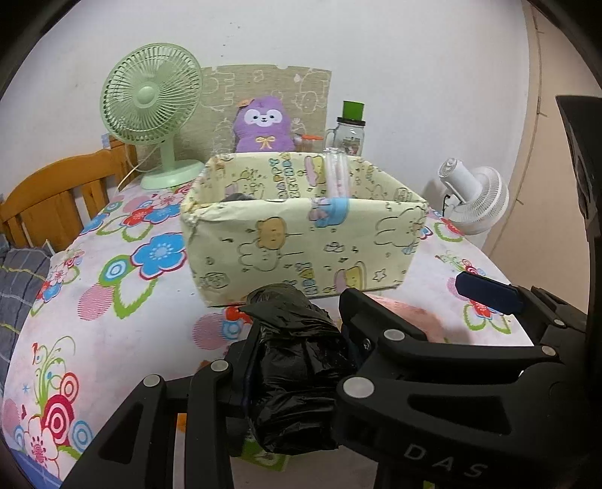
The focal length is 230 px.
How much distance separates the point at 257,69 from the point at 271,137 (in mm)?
229

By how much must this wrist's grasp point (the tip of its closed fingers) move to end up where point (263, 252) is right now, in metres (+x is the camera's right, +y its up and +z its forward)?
(-0.027, 0.042, 0.028)

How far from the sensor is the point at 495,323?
0.20 metres

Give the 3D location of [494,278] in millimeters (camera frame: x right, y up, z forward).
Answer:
(288, -23, 261)

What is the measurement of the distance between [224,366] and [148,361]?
132mm

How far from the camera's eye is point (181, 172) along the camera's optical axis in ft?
1.45

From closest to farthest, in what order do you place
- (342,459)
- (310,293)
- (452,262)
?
(342,459) < (310,293) < (452,262)

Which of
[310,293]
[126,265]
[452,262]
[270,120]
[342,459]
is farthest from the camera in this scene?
[270,120]

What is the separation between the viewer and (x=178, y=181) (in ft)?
1.42

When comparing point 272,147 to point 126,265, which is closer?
point 126,265

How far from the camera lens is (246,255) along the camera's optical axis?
0.16 metres

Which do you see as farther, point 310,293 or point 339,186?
point 339,186

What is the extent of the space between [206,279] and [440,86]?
3.025ft

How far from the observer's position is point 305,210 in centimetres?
14.6

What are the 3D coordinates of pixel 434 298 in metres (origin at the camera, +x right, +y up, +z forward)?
(0.144, -0.039, 0.223)

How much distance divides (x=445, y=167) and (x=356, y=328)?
797 mm

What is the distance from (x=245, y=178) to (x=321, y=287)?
0.16 m

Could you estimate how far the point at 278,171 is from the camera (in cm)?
26.8

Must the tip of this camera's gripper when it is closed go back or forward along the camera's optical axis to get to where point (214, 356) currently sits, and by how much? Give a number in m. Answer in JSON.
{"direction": "forward", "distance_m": 0.027}

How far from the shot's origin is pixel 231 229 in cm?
14.1

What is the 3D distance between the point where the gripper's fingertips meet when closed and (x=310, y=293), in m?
0.07

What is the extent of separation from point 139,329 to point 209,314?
7.1 centimetres

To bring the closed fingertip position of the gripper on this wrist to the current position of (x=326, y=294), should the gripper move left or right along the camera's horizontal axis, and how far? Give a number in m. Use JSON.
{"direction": "right", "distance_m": 0.021}

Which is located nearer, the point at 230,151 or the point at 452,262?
the point at 452,262

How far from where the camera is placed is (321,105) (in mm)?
547

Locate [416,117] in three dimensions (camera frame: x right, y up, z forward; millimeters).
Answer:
(385, 496, 603)

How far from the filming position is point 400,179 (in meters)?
0.75
